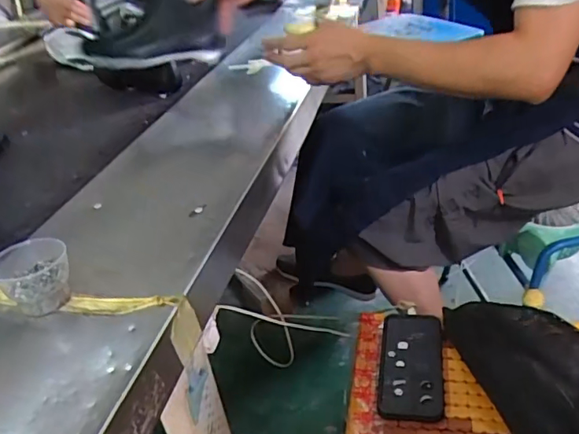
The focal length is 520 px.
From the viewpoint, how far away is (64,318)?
0.475m

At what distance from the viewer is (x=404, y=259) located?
3.210 feet

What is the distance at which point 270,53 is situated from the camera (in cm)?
87.4

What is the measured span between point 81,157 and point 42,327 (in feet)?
1.496

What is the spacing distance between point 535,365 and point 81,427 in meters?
0.461

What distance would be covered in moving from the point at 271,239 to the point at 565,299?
868 mm

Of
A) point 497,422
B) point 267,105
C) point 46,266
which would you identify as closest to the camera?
point 46,266

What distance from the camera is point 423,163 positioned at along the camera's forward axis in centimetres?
95.9

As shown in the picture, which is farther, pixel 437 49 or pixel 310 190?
pixel 310 190

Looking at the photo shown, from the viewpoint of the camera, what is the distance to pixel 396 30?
1.719 m

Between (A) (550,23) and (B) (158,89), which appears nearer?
(A) (550,23)

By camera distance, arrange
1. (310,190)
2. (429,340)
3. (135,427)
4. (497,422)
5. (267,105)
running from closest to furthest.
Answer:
(135,427) → (497,422) → (429,340) → (310,190) → (267,105)

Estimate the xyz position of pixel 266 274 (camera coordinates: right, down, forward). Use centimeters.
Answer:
(-6.5, 16.3, 149.3)

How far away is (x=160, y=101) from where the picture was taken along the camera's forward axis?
1089 millimetres

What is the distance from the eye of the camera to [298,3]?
5.270 feet

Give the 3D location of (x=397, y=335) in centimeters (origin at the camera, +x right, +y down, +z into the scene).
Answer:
(14.9, 16.3, 71.2)

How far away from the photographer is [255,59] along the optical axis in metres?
1.117

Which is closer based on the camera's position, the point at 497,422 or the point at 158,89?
the point at 497,422

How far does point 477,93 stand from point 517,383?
40.4 centimetres

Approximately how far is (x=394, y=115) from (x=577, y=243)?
45.3cm

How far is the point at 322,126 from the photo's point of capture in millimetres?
1087

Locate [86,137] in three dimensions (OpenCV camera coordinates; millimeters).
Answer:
(-361, -141, 953)

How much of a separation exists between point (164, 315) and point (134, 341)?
0.113ft
